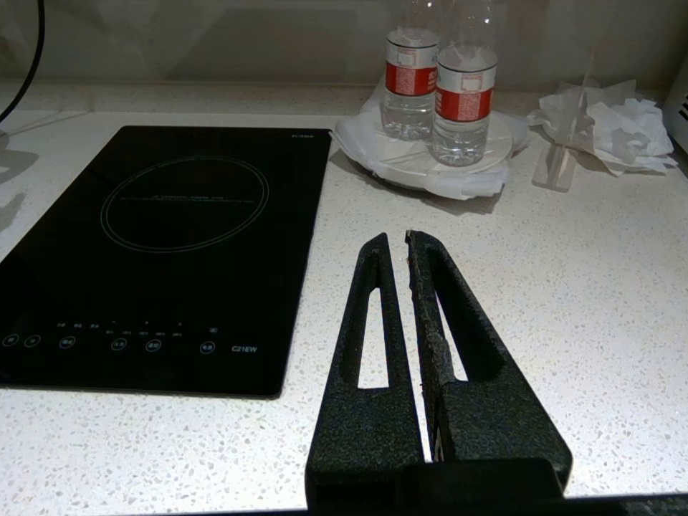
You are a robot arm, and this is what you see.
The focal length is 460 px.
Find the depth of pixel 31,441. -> 0.35 meters from the camera.
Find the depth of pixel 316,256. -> 0.48 meters from the camera.
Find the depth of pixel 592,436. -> 0.33 meters from the camera.
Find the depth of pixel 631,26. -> 0.61 meters from the camera.
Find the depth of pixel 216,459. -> 0.33 meters from the camera.
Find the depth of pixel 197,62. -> 0.69 meters from the camera.
